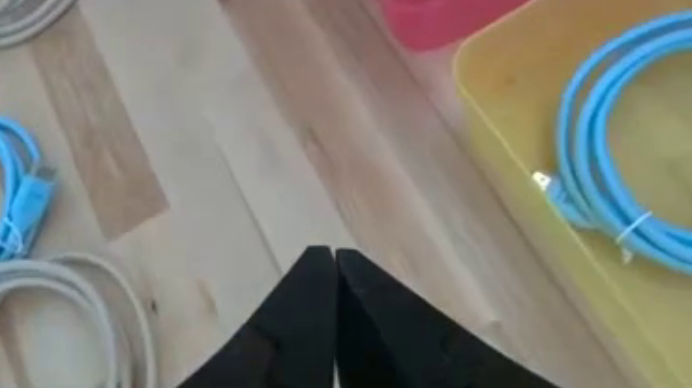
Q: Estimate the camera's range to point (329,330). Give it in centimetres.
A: ~7.4 centimetres
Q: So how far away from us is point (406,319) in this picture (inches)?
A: ~3.0 inches
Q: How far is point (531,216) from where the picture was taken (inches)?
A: ~12.9 inches
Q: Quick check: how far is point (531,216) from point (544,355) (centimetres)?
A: ~6.9 centimetres
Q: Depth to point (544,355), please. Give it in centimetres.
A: ~31.8 centimetres
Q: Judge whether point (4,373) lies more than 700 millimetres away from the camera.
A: No
